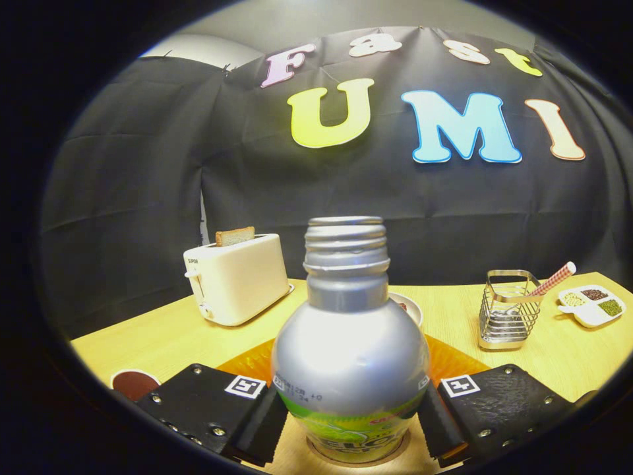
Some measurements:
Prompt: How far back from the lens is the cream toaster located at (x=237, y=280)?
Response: Roughly 14.4 in.

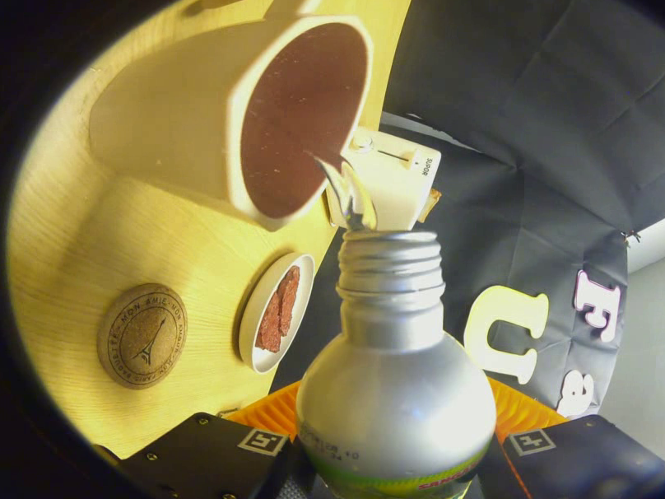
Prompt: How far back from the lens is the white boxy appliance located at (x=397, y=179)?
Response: Roughly 14.3 in.

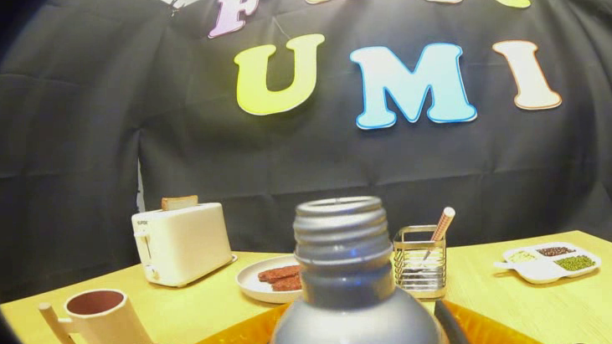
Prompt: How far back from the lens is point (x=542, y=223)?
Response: Roughly 20.2 in.

